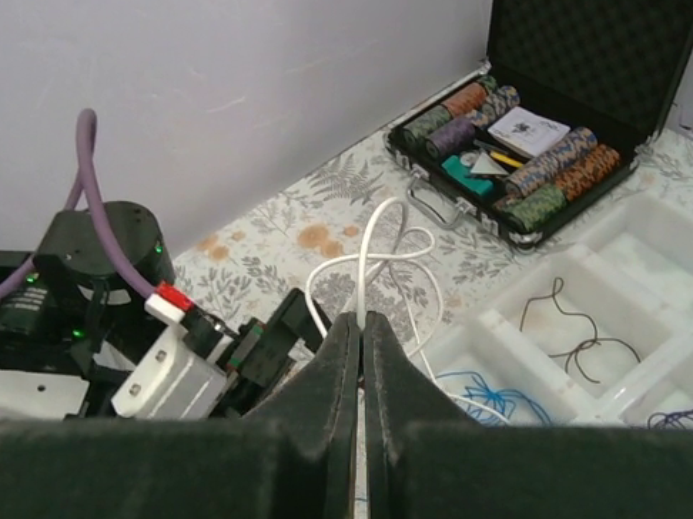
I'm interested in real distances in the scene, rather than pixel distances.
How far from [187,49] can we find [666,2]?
573 mm

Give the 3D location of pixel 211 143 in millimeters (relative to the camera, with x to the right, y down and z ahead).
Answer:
(-195, -168, 817)

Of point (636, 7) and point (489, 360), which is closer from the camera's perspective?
point (489, 360)

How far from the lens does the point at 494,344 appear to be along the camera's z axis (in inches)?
21.60

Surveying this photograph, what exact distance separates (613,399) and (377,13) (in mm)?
645

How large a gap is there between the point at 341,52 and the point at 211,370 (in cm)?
67.9

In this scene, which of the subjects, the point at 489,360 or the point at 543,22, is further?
the point at 543,22

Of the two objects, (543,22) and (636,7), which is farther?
(543,22)

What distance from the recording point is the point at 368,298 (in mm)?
700

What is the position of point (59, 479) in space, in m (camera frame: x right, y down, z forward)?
(-0.017, 0.013, 0.033)

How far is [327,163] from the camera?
887 mm

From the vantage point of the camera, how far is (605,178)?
68.7cm

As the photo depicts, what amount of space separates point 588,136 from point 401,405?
28.75 inches

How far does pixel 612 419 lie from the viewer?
0.460 metres

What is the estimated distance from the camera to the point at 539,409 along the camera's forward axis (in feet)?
1.784

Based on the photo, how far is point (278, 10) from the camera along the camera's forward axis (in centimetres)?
75.6

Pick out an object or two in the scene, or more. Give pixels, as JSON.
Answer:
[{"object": "white wire", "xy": [384, 251]}]

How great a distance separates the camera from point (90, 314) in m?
0.345
